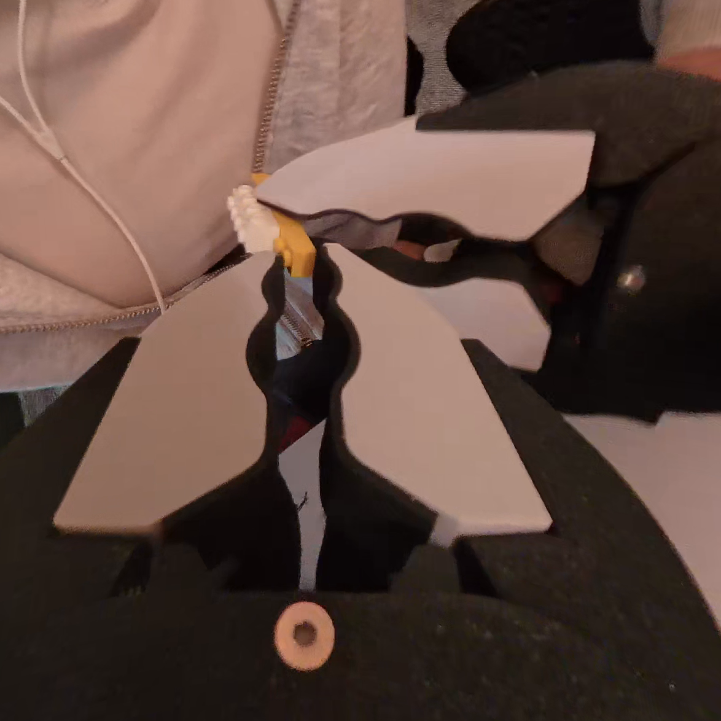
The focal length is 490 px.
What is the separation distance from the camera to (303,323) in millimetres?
331

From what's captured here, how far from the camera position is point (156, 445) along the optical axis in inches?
2.87

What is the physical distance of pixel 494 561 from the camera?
6.5 centimetres

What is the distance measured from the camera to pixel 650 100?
105 mm

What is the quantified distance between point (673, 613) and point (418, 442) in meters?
0.03

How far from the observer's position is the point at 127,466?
0.229ft

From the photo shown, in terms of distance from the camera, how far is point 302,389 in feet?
1.29

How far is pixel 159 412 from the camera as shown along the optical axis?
77 mm

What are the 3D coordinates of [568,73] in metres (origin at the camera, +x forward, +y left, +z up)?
(0.105, -0.044, 0.063)

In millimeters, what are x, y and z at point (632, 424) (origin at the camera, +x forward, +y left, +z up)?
(249, -122, -26)

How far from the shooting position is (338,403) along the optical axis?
83 mm

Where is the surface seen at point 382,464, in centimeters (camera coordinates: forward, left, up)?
(7.4, -0.2, -1.4)

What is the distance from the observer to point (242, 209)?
0.15m
